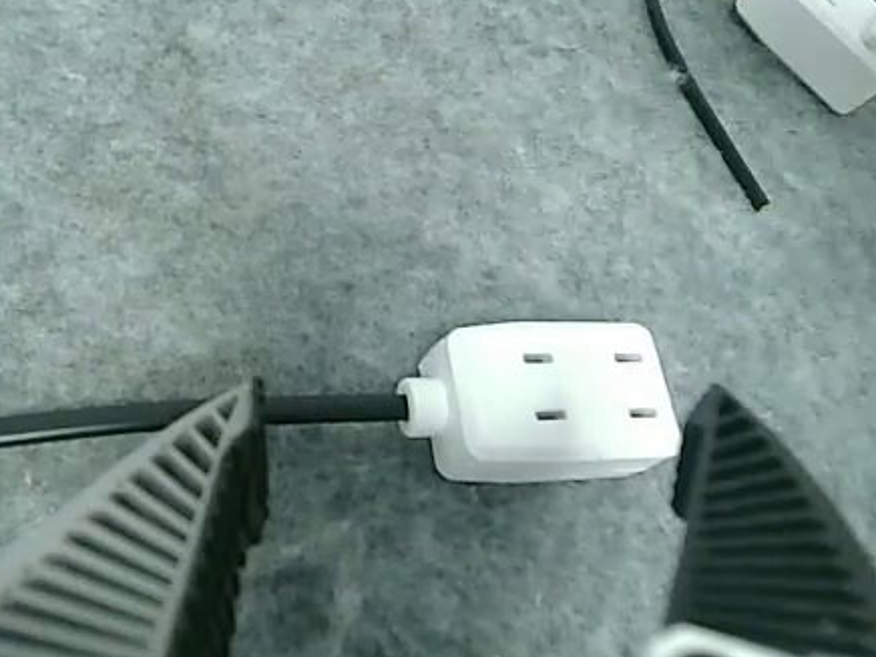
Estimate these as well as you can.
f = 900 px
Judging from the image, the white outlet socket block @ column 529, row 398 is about 5 cm long.
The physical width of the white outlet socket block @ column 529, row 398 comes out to 3 cm.
